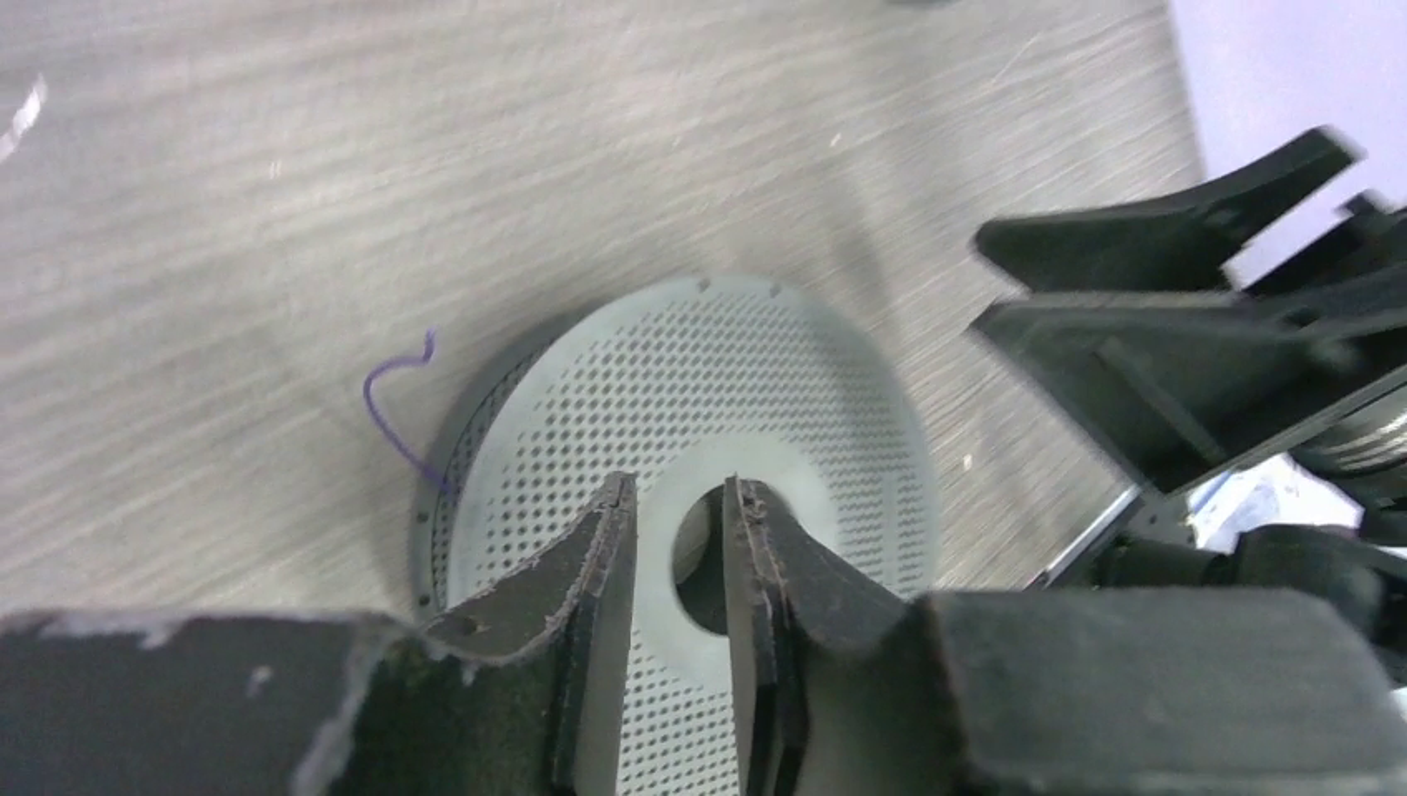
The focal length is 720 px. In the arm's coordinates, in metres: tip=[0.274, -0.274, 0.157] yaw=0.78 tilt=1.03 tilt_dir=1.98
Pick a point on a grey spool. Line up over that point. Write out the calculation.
Grey spool: at (715, 380)
Going straight down, the gripper lands at: (559, 472)
Offset right in the image ≈ 0.056 m
Offset up in the image ≈ 0.029 m
Image right, in the arm's axes = (cos(yaw), sin(yaw)) = (cos(0.78), sin(0.78)) = (0.711, 0.703)
Image up, in the arm's axes = (-sin(yaw), cos(yaw)) = (-0.703, 0.711)
Move = offset right × image right + offset up × image up = 0.056 × (0.711, 0.703) + 0.029 × (-0.703, 0.711) = (0.019, 0.060) m
New position = tip + move = (0.274, -0.274) + (0.019, 0.060) = (0.293, -0.214) m
Length of the move = √(0.019² + 0.060²) = 0.063 m
Lined up before the move (within 0.02 m)? 0.063 ≥ 0.02, so no
